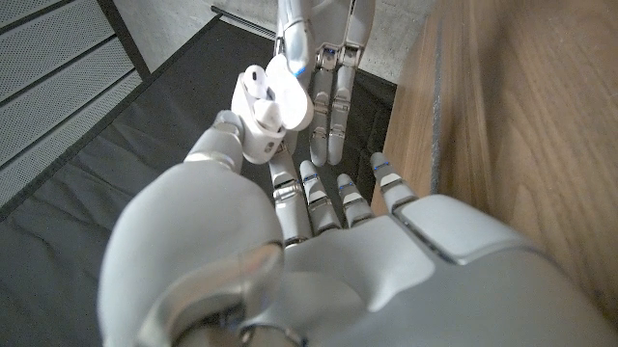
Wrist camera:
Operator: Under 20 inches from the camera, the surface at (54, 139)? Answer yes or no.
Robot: No.
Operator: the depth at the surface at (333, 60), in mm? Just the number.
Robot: 217
